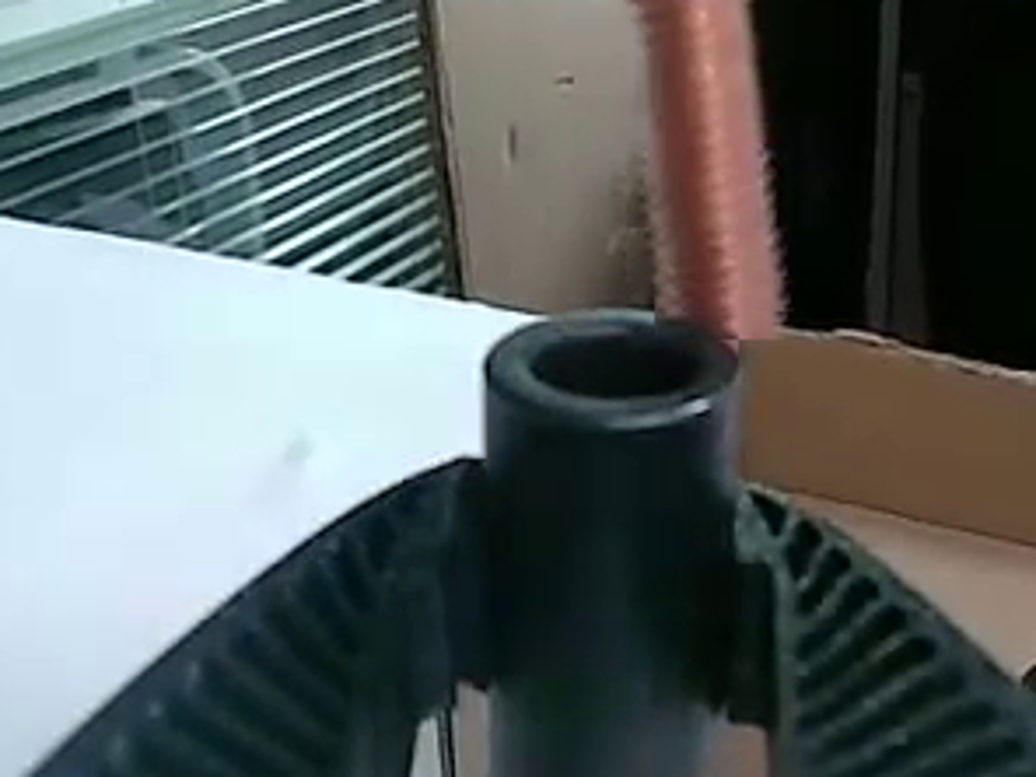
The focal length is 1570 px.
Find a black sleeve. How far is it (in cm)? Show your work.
Position in the image: (617, 652)
Edges: (481, 575), (743, 575)
Size in pixels = 743 - 481 = 262 px
True size ≈ 2.2 cm
Depth = focal length * true size / size in pixels = 1570 * 2.2 / 262 = 13.2 cm
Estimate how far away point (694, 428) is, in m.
0.127
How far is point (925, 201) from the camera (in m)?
1.026
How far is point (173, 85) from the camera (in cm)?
101.8
